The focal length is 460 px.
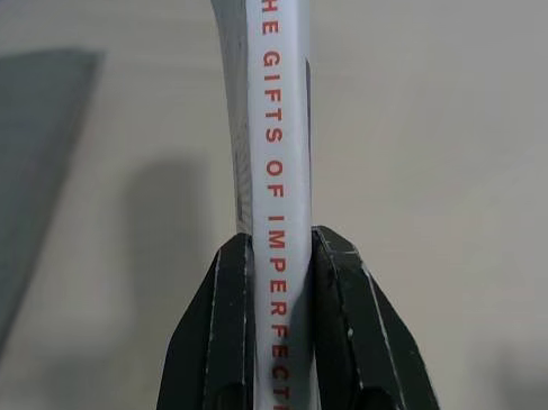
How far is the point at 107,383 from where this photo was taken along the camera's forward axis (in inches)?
13.91

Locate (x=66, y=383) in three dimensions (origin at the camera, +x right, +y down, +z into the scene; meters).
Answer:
(-0.170, 0.147, 0.363)

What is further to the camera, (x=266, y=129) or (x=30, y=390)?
(x=30, y=390)

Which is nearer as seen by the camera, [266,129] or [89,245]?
[266,129]

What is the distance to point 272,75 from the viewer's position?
0.09 m

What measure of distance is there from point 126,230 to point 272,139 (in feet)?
1.21

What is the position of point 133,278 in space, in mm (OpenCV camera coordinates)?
(-127, 66, 401)

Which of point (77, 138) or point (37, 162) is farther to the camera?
point (77, 138)

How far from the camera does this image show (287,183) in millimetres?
91

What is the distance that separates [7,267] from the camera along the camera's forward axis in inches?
14.53

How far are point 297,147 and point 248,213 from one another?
0.064ft

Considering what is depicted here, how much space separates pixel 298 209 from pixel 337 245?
0.034ft

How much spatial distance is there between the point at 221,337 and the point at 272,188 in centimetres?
3.3

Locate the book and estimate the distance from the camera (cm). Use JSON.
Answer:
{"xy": [275, 143], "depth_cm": 9.2}

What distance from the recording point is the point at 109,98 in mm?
543

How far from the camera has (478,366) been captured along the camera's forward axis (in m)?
0.33

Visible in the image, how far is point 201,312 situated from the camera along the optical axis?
75mm

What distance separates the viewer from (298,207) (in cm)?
9.1
